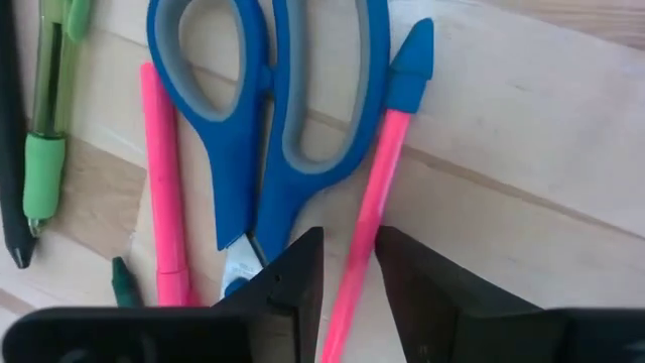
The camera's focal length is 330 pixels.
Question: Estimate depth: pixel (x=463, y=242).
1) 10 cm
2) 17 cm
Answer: 1) 10 cm

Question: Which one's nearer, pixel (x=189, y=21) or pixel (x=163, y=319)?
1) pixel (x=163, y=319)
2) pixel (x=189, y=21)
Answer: 1) pixel (x=163, y=319)

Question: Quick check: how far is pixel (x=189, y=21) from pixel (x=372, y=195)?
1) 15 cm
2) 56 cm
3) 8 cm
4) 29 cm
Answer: 3) 8 cm

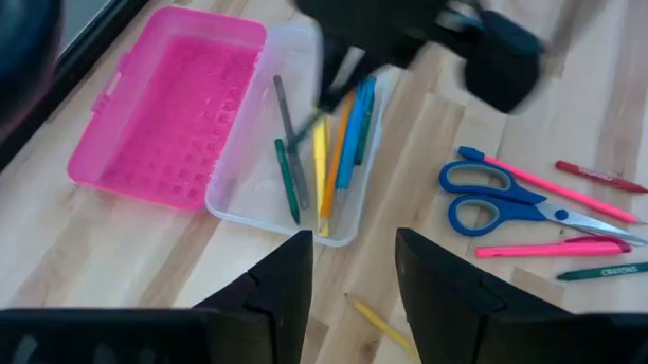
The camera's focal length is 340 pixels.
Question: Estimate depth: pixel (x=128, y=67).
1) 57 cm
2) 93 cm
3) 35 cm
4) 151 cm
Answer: 3) 35 cm

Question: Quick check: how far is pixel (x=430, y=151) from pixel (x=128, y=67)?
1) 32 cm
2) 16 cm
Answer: 1) 32 cm

